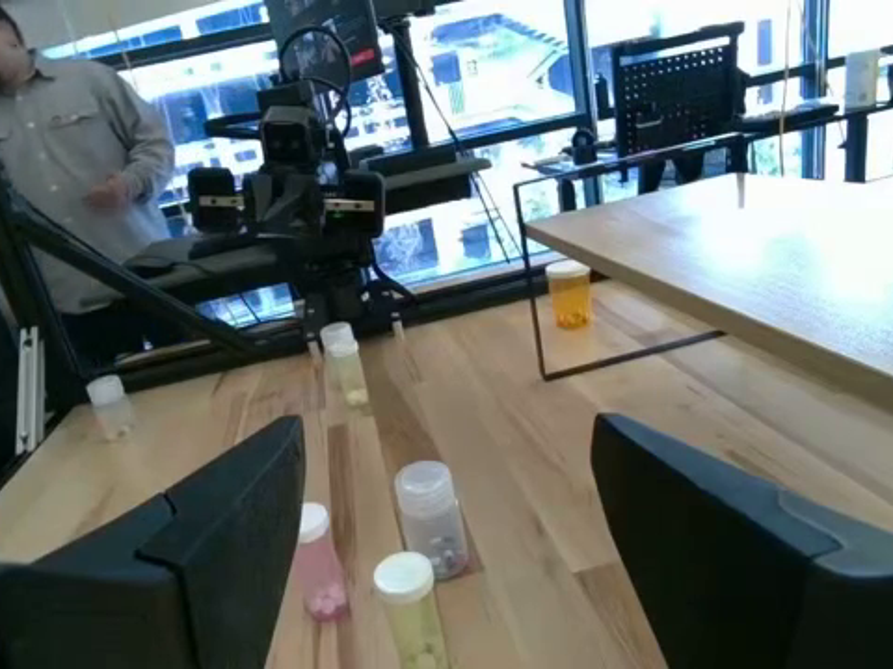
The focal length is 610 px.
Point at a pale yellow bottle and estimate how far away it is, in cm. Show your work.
Position in the image: (402, 577)
Opposite edges: (388, 616), (435, 608)
Span in pixels = sqrt((435 - 388)^2 + (616 - 608)^2) = 48 px
True span ≈ 2.1 cm
Depth = focal length * true span / span in pixels = 610 * 2.1 / 48 = 26.7 cm
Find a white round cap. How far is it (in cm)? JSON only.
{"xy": [105, 389], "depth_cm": 61.0}
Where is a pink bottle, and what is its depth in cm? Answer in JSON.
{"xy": [317, 560], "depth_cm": 31.5}
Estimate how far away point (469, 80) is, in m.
3.259
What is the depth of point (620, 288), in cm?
72.4
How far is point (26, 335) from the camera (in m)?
0.689
